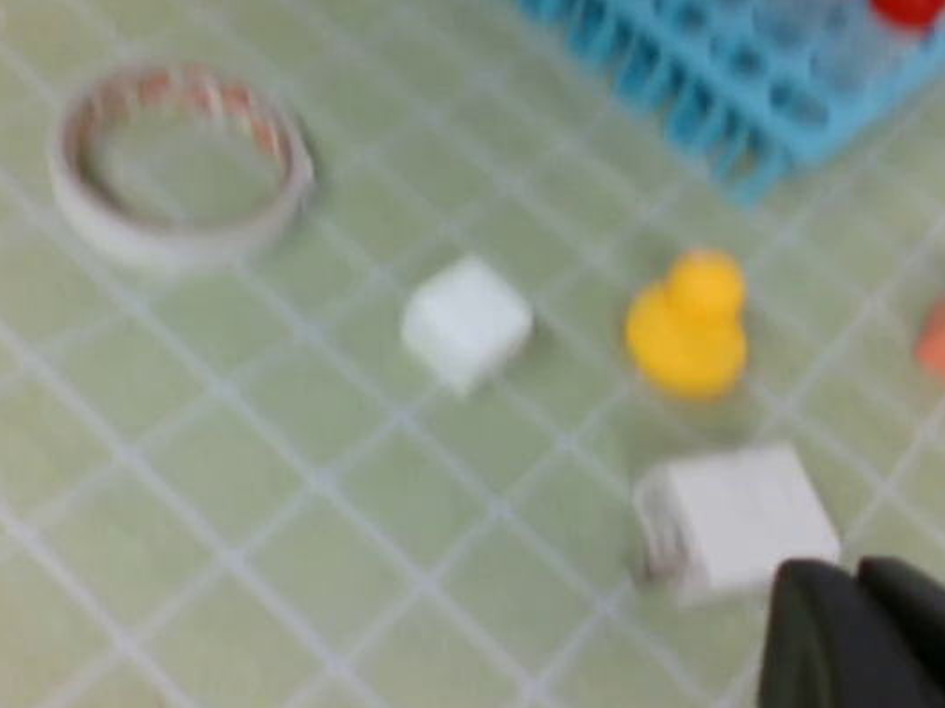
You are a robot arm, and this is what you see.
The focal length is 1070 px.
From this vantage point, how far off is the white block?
36.3 centimeters

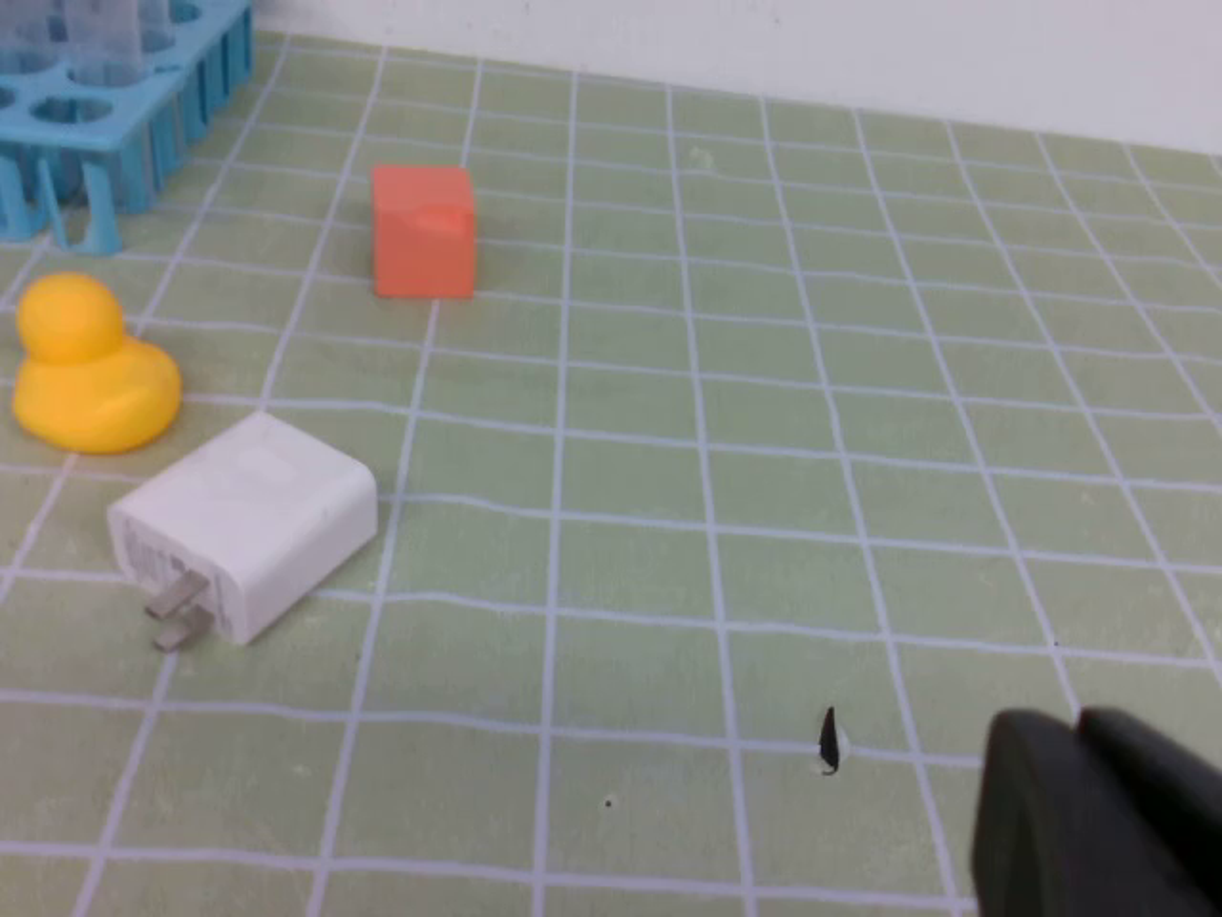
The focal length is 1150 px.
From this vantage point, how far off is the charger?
30.2 centimeters

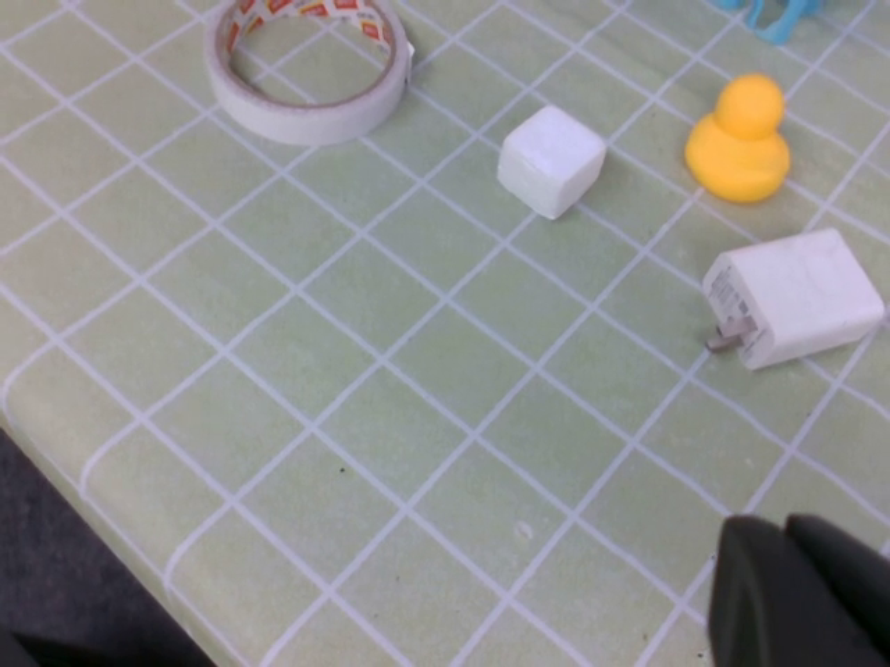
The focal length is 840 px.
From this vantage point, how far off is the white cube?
37.1 centimeters

